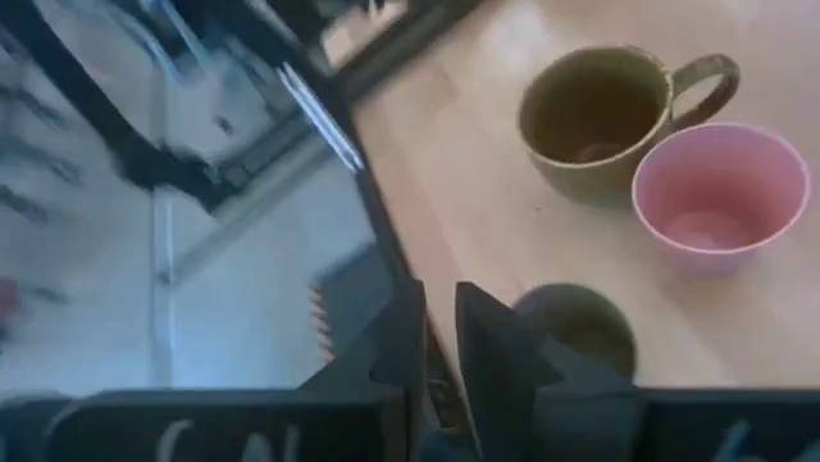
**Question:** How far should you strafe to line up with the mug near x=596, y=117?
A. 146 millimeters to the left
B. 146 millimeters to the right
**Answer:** B

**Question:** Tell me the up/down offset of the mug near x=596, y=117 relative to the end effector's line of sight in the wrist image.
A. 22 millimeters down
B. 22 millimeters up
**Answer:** B

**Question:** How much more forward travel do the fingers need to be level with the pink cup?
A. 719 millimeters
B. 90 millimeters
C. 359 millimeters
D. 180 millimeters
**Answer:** D

